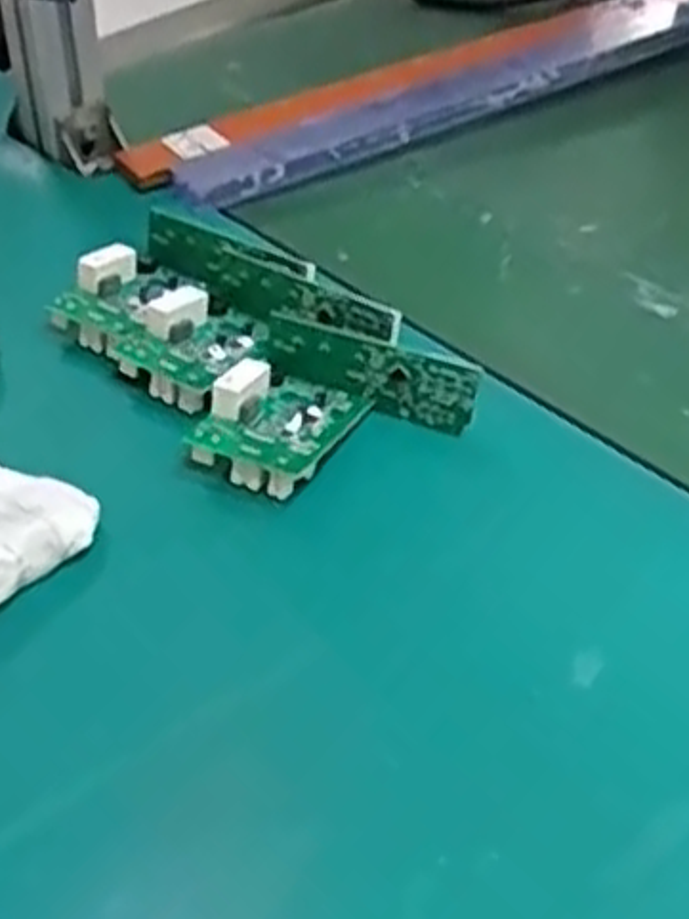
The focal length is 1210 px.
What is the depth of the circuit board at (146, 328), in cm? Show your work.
Opposite edges: (95, 250), (265, 372)
Physical span ≈ 10.2 cm
Span in pixels = sqrt((265 - 95)^2 + (372 - 250)^2) = 209 px
Distance from the camera = focal length * physical span / span in pixels = 1210 * 10.2 / 209 = 59.1 cm
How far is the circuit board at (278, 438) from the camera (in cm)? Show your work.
Opposite edges: (212, 383), (349, 433)
Physical span ≈ 6.4 cm
Span in pixels = sqrt((349 - 212)^2 + (433 - 383)^2) = 146 px
Distance from the camera = focal length * physical span / span in pixels = 1210 * 6.4 / 146 = 53.0 cm
